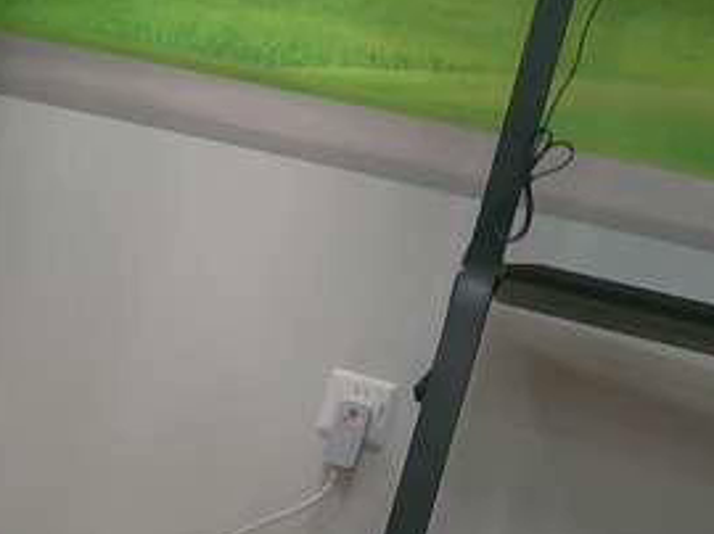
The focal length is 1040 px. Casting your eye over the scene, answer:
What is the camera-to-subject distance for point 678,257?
1354 mm

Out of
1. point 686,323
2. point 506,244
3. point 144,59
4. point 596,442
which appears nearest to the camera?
point 686,323

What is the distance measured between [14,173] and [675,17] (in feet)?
2.89

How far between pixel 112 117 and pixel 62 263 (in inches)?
8.37

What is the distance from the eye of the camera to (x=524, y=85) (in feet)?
4.14

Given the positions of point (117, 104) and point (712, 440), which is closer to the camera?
point (712, 440)

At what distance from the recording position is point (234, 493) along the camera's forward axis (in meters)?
1.36

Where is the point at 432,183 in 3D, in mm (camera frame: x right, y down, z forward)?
(91, -105, 1383)

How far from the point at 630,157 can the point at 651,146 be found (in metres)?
0.03

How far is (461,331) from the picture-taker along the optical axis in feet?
3.64

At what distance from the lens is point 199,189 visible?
1.40m

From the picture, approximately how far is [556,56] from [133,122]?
1.813ft

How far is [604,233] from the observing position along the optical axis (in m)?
1.36

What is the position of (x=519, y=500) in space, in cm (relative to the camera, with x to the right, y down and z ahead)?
(20.2, 29.7, 133.4)

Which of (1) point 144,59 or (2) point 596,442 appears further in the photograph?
(1) point 144,59

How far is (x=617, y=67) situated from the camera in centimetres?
138.4

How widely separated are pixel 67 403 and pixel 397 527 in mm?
557

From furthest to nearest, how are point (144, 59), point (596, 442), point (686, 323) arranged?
point (144, 59) > point (596, 442) > point (686, 323)

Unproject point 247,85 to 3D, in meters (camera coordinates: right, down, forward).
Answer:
(-0.151, -0.242, 1.412)

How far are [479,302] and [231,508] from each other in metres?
0.47

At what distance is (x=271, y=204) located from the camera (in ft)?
4.57

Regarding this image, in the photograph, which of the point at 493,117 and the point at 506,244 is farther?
the point at 493,117

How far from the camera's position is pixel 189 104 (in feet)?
4.64
